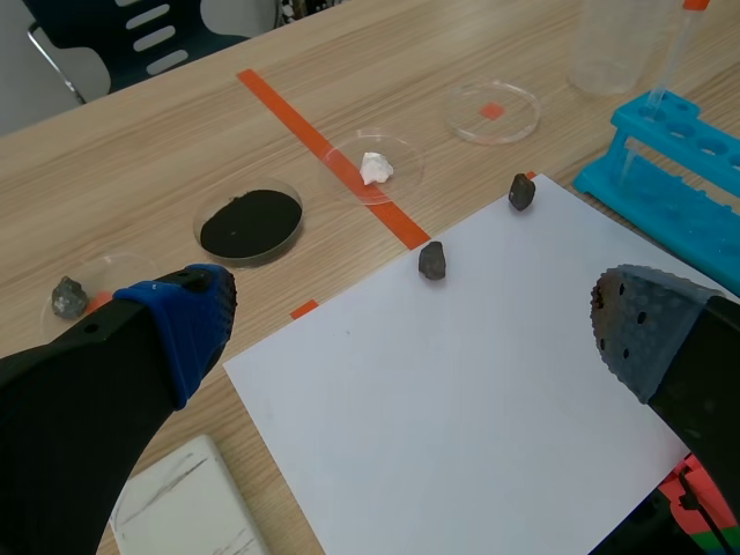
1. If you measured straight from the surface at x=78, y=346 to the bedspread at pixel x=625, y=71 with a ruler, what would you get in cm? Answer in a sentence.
I can't spot any bedspread.
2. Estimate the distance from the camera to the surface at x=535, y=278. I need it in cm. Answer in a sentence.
Measured from the camera, the surface at x=535, y=278 is 32.2 centimeters away.
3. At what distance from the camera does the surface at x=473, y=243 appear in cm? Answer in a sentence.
The surface at x=473, y=243 appears at a camera distance of 34.4 centimeters.
